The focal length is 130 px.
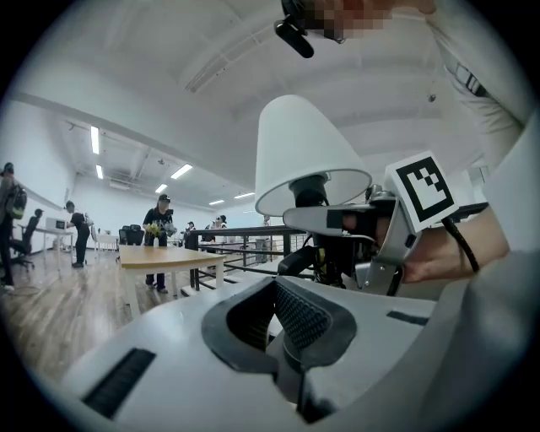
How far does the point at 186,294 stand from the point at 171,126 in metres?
2.562

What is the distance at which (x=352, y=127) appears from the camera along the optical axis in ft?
9.065

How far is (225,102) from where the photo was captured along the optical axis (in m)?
2.040

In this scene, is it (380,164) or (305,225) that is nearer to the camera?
(305,225)

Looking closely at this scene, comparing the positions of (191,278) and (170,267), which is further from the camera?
(191,278)

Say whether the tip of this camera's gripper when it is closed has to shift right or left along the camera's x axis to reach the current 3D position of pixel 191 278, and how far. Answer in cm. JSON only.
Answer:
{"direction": "left", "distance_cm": 128.2}

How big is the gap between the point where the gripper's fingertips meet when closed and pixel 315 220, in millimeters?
71

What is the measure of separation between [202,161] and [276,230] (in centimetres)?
187.2

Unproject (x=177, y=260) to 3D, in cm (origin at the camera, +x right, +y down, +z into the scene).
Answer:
(-67.4, 32.8, 77.4)

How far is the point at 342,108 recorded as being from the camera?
2.241 metres

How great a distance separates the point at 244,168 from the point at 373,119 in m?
3.665

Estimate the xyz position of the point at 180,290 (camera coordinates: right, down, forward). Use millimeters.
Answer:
(-1504, 1269, 1689)

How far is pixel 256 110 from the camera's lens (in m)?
2.360

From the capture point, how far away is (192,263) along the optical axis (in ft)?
2.766

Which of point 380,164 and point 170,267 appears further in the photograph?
point 380,164

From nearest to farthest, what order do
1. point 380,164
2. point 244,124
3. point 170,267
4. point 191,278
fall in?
point 170,267 < point 191,278 < point 244,124 < point 380,164

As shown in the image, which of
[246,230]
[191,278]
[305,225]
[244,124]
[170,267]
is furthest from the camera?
[244,124]

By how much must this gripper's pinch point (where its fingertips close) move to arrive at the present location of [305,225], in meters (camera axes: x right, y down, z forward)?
(0.034, -0.041, 0.039)

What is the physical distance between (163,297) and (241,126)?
3871mm

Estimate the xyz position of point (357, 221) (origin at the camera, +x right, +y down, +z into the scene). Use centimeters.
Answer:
(9.4, 0.7, 12.3)

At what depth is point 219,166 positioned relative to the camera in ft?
7.673

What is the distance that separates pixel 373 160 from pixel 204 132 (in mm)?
5547

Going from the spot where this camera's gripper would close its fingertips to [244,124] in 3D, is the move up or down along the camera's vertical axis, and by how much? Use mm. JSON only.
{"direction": "up", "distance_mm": 2266}

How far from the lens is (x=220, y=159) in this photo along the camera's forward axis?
2.335m

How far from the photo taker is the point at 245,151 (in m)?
2.967

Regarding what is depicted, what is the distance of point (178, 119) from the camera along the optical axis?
58.20 inches

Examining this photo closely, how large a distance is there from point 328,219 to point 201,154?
2472mm
